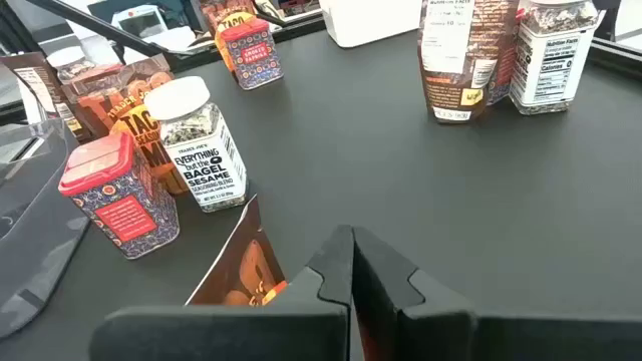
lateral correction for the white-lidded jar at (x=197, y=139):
Left.
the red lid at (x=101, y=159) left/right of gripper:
Left.
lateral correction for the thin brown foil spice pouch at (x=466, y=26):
Right by 11.3 centimeters.
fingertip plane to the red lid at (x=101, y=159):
12.7 centimeters.
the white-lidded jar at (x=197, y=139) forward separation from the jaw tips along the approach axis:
14.1 centimeters.
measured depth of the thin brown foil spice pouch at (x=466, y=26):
27.7 centimeters.
